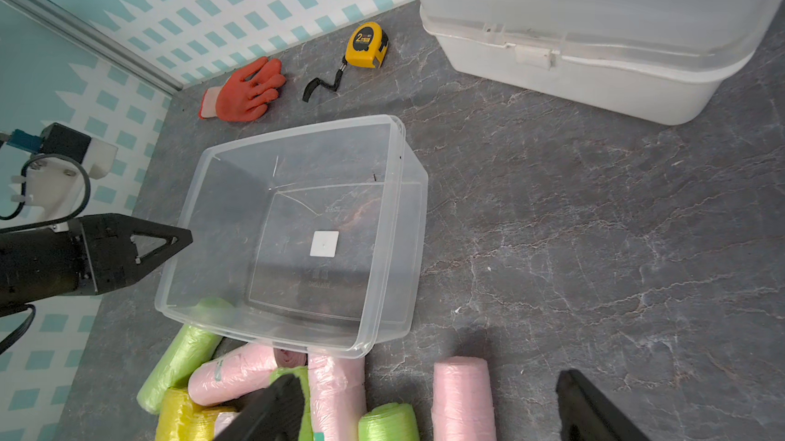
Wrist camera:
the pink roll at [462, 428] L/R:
right
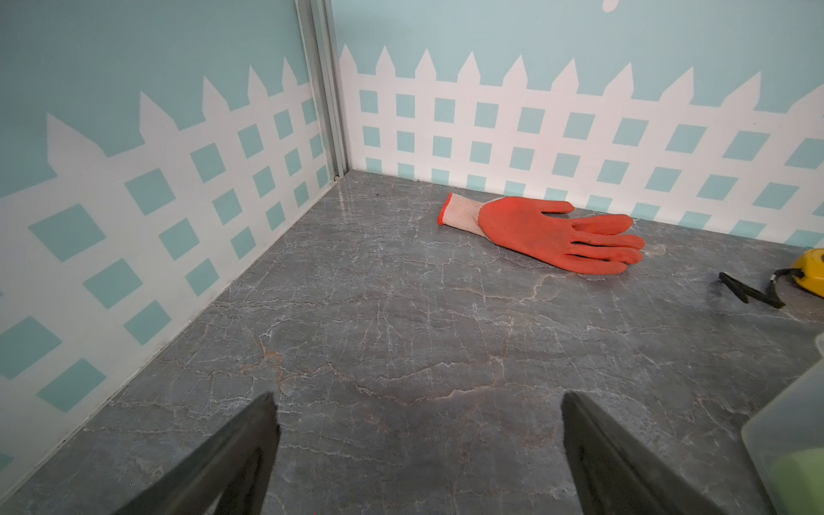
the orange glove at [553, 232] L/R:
right
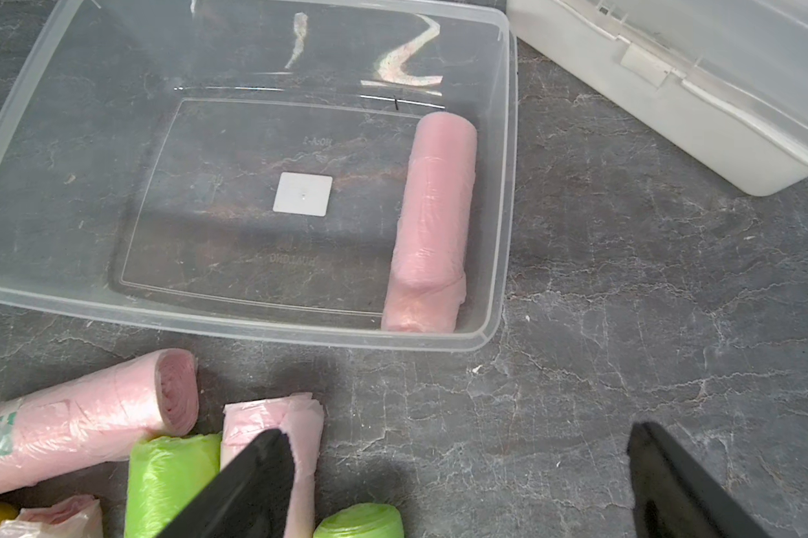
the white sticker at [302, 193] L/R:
left
